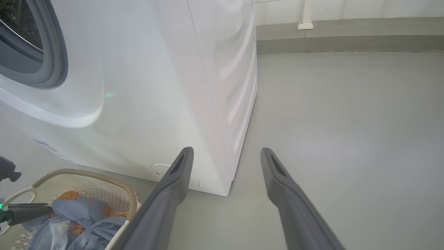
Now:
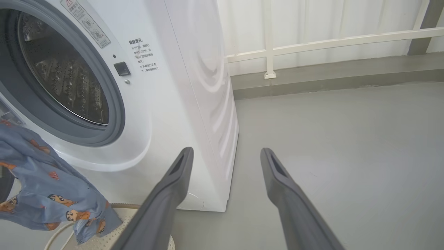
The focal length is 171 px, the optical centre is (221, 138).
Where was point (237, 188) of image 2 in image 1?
[246, 165]
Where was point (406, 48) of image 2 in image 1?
out of view
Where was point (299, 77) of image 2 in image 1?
[344, 30]
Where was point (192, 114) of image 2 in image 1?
[178, 20]
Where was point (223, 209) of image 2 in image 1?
[225, 193]
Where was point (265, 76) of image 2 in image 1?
[299, 26]
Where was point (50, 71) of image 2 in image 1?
out of view
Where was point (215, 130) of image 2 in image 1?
[224, 76]
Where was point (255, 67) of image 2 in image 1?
[286, 16]
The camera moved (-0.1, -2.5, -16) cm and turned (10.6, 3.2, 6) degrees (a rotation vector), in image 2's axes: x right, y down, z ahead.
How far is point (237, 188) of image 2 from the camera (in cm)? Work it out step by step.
Match in image 1: (246, 165)
Lens distortion: small
With the camera's turn undone = (246, 165) rotated by (-10.6, -3.2, -6) degrees = (242, 196)
Shift in y = 196 - 188 = 8 px, too small to triangulate
Depth by eye ~ 60.3 cm
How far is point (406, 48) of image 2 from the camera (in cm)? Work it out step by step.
Match in image 1: out of view, so can't triangulate
Depth by eye ~ 97.6 cm
